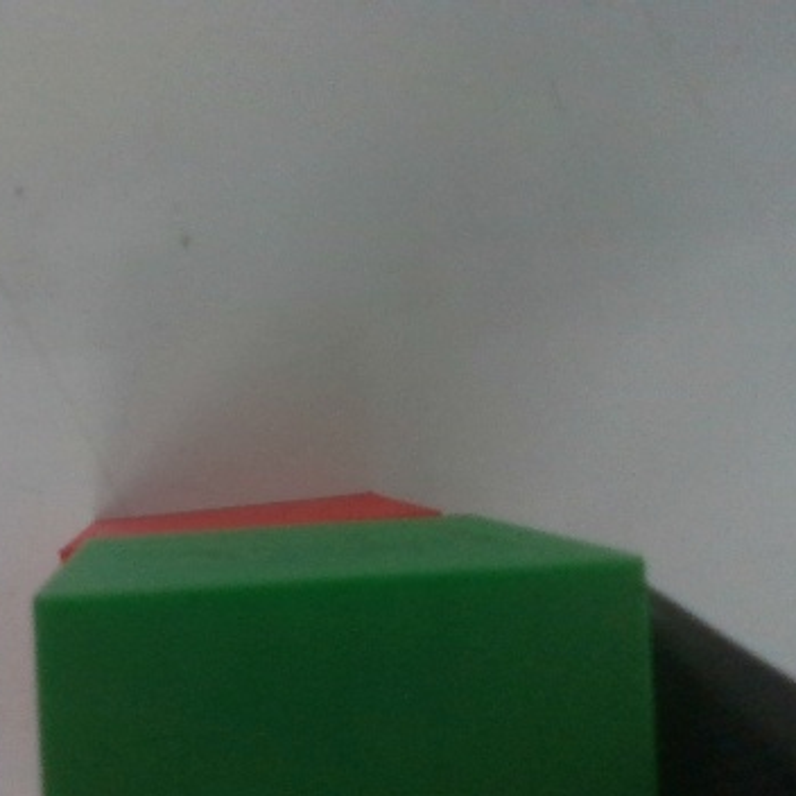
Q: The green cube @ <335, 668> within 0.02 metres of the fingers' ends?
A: No
